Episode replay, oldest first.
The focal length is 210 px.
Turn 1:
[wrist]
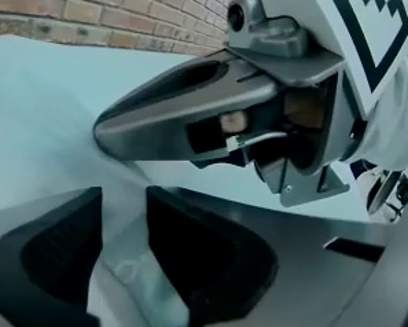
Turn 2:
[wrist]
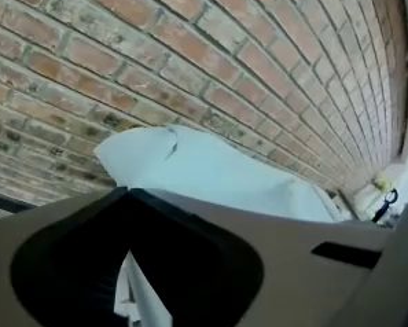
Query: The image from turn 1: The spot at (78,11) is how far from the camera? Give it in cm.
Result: 31.7 cm
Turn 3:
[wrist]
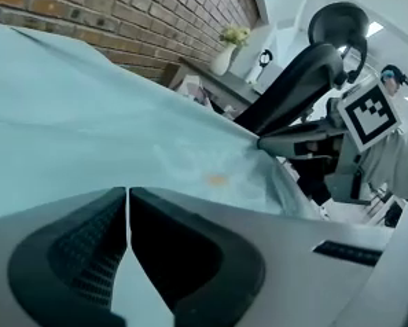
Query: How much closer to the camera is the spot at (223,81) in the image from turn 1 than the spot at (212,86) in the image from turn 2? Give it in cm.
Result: 34.7 cm
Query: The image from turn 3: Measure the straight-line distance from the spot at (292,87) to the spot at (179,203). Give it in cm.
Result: 39.5 cm
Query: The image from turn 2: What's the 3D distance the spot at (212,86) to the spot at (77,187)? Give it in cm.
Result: 50.4 cm
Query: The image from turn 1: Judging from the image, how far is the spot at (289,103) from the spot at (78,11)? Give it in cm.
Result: 48.4 cm
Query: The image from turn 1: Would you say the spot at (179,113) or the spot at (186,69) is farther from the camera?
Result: The spot at (186,69)
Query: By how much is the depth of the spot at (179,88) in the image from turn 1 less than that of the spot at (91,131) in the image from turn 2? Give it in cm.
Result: 29.0 cm
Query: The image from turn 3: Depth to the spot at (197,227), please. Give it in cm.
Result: 8.2 cm
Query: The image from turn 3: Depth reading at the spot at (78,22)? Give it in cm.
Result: 43.2 cm
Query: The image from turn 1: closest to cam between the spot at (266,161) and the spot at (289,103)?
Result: The spot at (289,103)
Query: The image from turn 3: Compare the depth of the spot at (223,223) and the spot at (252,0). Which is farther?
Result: The spot at (252,0)
